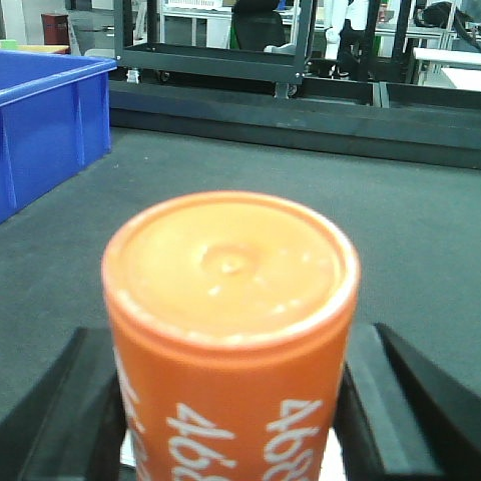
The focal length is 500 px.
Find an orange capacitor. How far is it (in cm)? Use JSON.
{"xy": [227, 321], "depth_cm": 7.3}
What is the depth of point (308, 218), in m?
0.093
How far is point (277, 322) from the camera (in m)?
0.073
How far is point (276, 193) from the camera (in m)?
0.814
